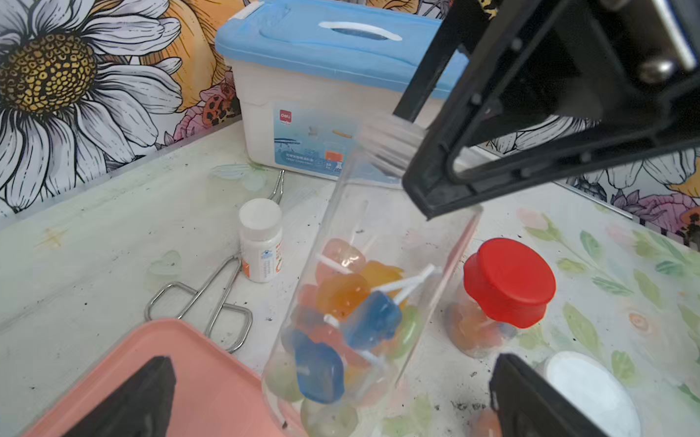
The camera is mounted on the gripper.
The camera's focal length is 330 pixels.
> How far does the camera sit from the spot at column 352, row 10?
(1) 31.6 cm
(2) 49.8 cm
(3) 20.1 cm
(2) 49.8 cm
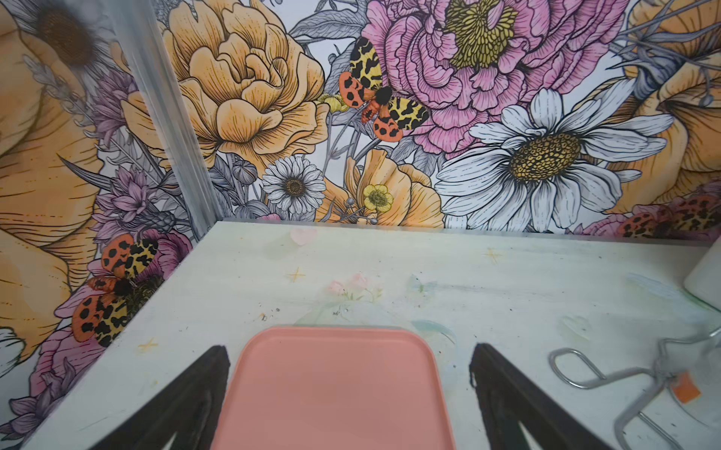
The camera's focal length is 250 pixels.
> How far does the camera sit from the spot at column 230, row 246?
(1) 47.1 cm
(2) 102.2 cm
(1) 47.1 cm
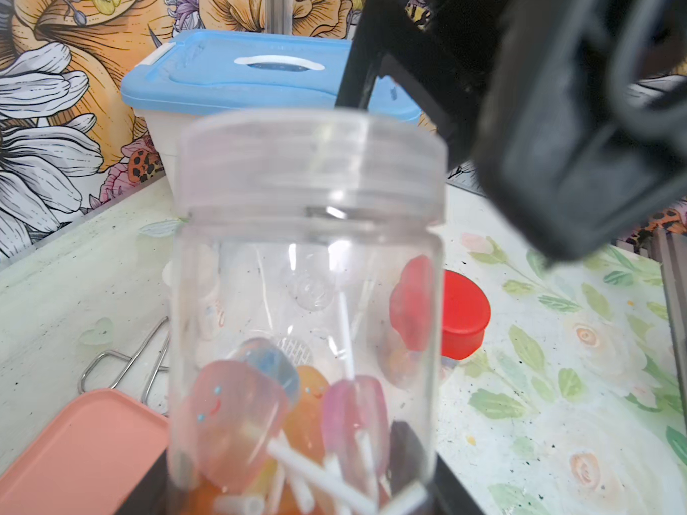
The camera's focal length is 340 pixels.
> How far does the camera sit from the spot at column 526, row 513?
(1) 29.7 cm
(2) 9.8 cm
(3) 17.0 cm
(1) 29.7 cm
